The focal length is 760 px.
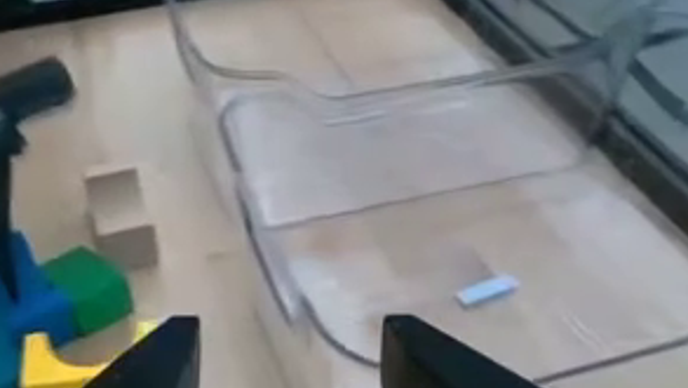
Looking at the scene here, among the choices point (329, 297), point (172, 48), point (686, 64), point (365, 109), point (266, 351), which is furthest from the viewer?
point (172, 48)

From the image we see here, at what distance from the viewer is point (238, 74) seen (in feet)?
1.807

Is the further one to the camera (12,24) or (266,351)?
(12,24)

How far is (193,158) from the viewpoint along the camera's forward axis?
1.560ft

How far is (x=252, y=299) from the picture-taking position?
1.267ft

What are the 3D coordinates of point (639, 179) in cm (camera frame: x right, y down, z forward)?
(16.6, -0.8, 47.0)

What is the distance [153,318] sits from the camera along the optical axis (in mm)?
372

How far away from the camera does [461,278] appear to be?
40.6 centimetres

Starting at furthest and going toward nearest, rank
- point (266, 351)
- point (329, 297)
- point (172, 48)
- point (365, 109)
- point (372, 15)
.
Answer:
point (372, 15) → point (172, 48) → point (365, 109) → point (329, 297) → point (266, 351)

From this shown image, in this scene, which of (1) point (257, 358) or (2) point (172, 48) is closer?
(1) point (257, 358)

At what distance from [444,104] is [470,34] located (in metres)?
0.101

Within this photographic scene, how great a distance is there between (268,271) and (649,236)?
0.205m

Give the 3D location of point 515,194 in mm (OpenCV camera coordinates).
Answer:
(96, 0, 461)

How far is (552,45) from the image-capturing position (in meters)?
0.538

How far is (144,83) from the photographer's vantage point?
1.770 ft

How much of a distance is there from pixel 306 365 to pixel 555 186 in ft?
0.642

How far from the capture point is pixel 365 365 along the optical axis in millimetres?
352

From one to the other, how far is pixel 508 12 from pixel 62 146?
33.4cm

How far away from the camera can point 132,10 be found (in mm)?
626

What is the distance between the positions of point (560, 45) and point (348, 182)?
17.7 centimetres

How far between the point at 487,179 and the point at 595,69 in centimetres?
10.1

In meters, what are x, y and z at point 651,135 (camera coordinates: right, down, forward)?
(0.172, -0.033, 0.468)

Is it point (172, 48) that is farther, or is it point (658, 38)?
point (172, 48)
